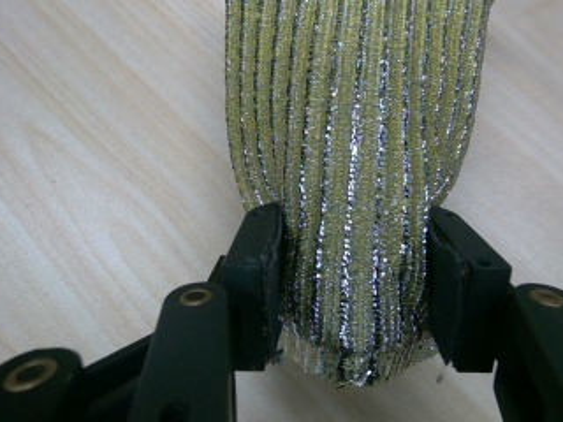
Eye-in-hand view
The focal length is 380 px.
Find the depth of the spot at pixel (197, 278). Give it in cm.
approx. 13.3 centimeters
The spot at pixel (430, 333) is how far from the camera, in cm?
approx. 8.5 centimeters
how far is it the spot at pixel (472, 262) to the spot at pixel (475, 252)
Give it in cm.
approx. 0.4 centimeters
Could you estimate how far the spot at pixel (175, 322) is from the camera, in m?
approx. 0.064 meters
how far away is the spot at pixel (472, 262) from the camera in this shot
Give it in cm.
approx. 6.9 centimeters
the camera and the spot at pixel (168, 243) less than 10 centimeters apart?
no
